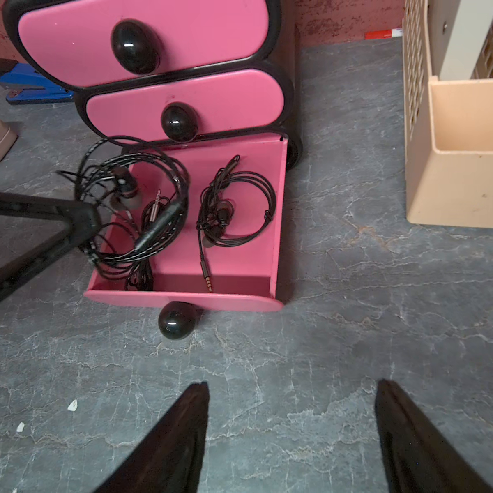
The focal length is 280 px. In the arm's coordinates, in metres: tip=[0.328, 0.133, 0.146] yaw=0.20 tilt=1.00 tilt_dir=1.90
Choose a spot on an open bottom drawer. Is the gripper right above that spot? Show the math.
Open bottom drawer: pixel (188, 297)
Where the gripper would land: (322, 406)
Error right in the picture ≈ -0.098 m
Error up in the picture ≈ 0.069 m
Picture right, in the arm's axes = (cos(yaw), sin(yaw)) = (cos(0.20), sin(0.20)) = (0.980, 0.199)
Picture up, in the arm's axes = (-sin(yaw), cos(yaw)) = (-0.199, 0.980)
Move = error right × picture right + error up × picture up = -0.098 × (0.980, 0.199) + 0.069 × (-0.199, 0.980) = (-0.110, 0.048) m
Target = tip + move = (0.328, 0.133) + (-0.110, 0.048) = (0.218, 0.181) m
Distance to move = √((-0.110)² + 0.048²) = 0.120 m
Lined up (within 0.02 m)? 0.120 ≥ 0.02, so no
